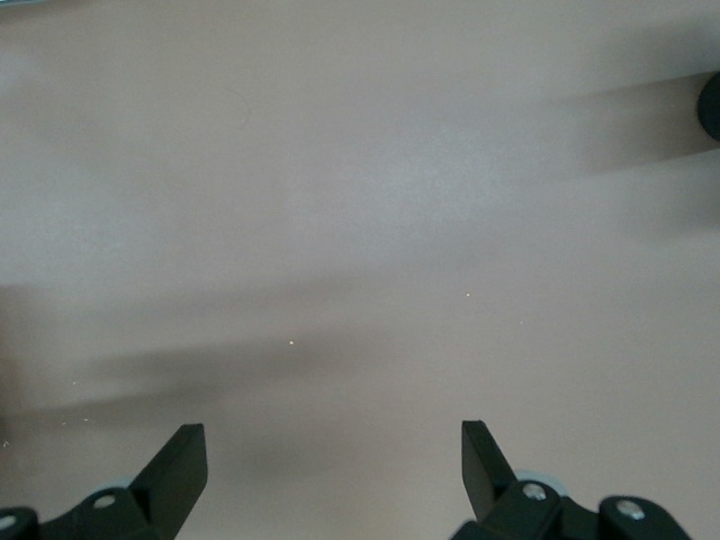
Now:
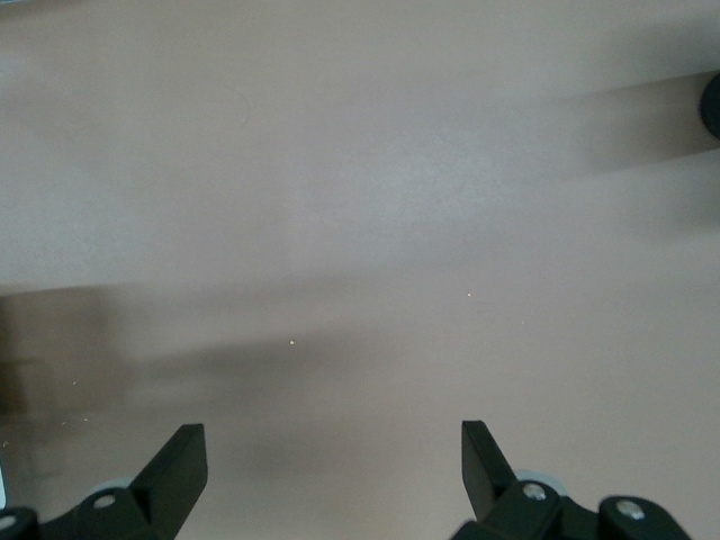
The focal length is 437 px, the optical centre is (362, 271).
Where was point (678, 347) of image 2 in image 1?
[677, 347]
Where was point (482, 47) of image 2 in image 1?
[480, 49]
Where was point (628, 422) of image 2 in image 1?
[627, 422]
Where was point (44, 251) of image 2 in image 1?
[45, 251]
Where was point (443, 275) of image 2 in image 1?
[442, 275]
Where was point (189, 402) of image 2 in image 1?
[189, 402]
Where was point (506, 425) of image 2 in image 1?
[506, 426]
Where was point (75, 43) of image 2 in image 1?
[77, 45]
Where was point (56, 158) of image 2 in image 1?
[57, 159]
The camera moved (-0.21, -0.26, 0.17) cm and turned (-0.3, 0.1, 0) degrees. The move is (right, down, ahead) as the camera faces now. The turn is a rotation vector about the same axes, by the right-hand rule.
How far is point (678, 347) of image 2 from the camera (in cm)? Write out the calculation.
Match in image 1: (677, 347)
Lens distortion: small
Corrected for the turn = (677, 347) rotated by (0.3, -0.1, 0) degrees = (676, 345)
Shift in x = 676 - 678 = -2 px, too small to triangulate
Depth by eye: about 58.3 cm
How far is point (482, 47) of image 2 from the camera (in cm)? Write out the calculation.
Match in image 1: (480, 49)
Lens distortion: small
Corrected for the turn = (480, 49) rotated by (0.3, -0.1, 0) degrees = (479, 46)
Shift in x = 479 - 482 = -3 px, too small to triangulate
Depth by eye: about 54.9 cm
